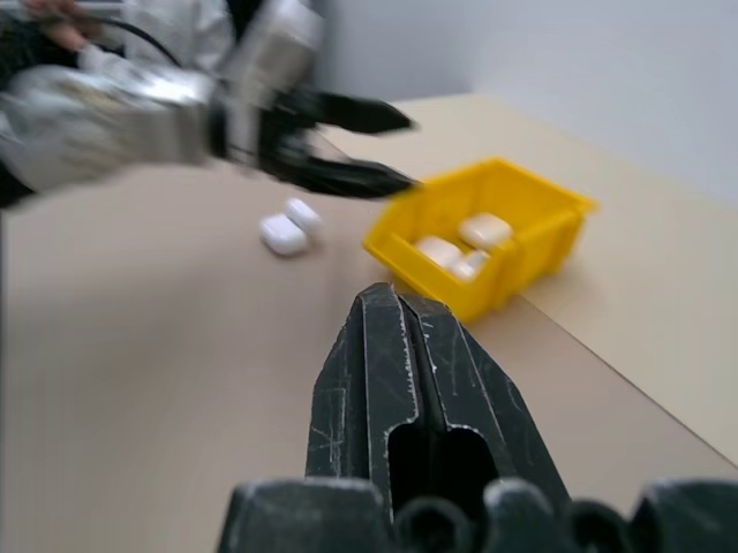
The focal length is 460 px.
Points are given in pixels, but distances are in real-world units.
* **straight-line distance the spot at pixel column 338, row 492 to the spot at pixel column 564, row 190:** 15.9 inches
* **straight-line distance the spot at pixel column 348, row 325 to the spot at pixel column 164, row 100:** 10.4 inches
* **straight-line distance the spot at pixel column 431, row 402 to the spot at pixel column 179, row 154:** 11.6 inches
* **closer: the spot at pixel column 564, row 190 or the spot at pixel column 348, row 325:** the spot at pixel column 348, row 325
